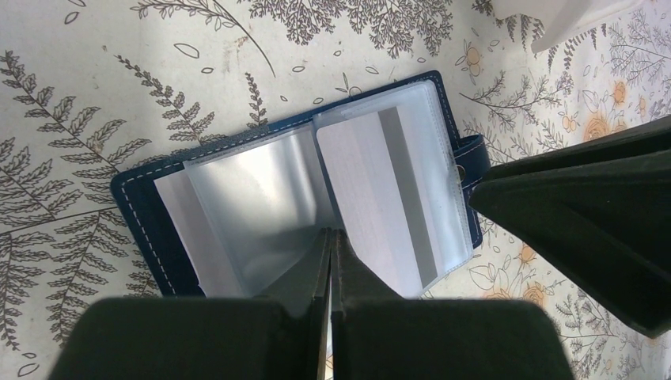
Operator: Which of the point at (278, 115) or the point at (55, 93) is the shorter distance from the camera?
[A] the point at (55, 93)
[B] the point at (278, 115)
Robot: A
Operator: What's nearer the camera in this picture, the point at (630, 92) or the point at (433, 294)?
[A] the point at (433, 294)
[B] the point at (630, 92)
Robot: A
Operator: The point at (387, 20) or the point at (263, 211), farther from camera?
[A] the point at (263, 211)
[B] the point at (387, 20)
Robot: B
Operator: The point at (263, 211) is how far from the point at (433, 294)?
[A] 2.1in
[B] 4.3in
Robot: B
